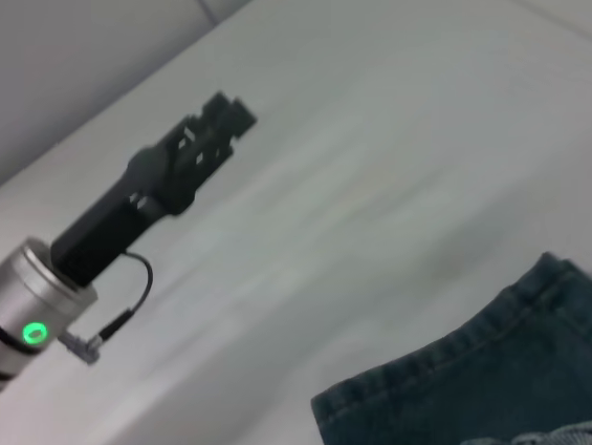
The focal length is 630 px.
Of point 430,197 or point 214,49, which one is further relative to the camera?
point 214,49

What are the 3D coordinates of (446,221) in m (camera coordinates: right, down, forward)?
(0.105, 0.000, 0.442)

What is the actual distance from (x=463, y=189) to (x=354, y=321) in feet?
0.403

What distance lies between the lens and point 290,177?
529mm

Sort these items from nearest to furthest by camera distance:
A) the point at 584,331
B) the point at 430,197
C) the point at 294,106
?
the point at 584,331
the point at 430,197
the point at 294,106

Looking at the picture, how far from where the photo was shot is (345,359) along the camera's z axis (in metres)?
0.415

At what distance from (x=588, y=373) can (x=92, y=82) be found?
55.9cm

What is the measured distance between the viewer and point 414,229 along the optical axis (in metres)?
0.450

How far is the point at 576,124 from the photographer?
444 millimetres

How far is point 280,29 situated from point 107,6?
0.174 meters

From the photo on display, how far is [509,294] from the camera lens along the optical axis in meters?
0.382

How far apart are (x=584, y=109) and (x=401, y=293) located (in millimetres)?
183

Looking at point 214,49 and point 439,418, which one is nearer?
point 439,418

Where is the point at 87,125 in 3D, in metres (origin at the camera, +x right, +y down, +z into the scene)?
(-0.225, -0.105, 0.691)

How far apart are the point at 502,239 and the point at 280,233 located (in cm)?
16.9

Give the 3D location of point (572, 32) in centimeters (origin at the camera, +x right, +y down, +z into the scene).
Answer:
(21.2, -14.6, 49.2)

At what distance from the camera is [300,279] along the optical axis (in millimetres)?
466

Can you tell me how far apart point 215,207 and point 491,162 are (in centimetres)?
23.0

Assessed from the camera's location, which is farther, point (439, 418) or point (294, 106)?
point (294, 106)

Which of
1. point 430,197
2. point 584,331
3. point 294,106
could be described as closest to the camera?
point 584,331

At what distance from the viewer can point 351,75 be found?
1.865 ft

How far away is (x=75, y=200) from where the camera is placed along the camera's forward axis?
0.627 m

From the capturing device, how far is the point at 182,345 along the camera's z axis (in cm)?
47.6
